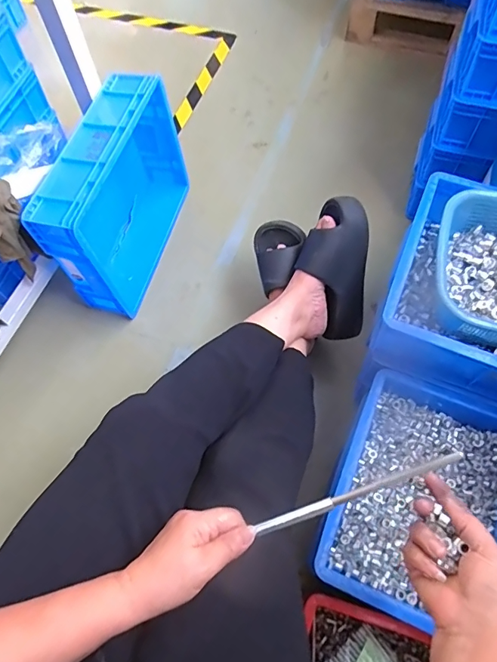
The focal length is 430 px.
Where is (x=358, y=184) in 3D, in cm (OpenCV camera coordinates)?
(27.8, -37.1, 110.1)

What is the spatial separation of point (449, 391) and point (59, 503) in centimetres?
54.8

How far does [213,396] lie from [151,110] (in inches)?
27.08

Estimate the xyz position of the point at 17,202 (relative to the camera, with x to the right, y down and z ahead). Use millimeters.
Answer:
(-387, -215, 732)

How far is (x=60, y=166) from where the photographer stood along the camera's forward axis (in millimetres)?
769

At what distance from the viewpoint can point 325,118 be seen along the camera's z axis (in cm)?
121.0

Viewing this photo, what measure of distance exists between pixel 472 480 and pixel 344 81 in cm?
133.8

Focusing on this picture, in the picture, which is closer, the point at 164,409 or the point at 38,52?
the point at 164,409

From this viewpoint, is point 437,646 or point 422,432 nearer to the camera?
point 437,646

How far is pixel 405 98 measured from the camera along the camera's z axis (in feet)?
4.65

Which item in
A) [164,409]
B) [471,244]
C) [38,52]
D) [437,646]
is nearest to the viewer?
[437,646]

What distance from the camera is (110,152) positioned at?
76.6 centimetres

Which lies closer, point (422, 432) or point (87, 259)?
point (422, 432)

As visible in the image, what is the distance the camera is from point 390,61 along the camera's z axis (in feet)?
4.54

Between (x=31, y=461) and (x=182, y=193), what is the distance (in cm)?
70.0

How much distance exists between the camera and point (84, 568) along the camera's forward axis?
16.51 inches

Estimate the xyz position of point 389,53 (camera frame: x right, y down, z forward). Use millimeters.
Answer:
(444, -877, 1372)

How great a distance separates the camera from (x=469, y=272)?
0.67m

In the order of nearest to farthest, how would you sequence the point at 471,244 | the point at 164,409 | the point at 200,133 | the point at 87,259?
1. the point at 164,409
2. the point at 471,244
3. the point at 87,259
4. the point at 200,133

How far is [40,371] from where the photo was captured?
0.92 m

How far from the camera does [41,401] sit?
35.42 inches

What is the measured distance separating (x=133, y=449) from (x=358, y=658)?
1.396ft

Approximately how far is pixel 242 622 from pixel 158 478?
16.6cm
